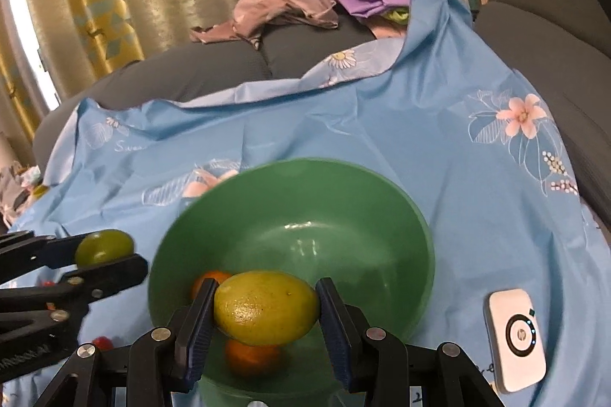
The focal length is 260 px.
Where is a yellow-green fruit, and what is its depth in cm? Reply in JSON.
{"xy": [261, 307], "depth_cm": 9.5}
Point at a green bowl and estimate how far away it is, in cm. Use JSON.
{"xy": [313, 219], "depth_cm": 26.6}
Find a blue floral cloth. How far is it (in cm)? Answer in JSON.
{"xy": [429, 109], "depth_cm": 43.9}
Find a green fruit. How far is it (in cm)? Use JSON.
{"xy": [102, 246], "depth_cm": 12.8}
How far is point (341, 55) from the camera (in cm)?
46.0
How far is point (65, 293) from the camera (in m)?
0.08
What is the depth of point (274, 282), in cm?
10.2
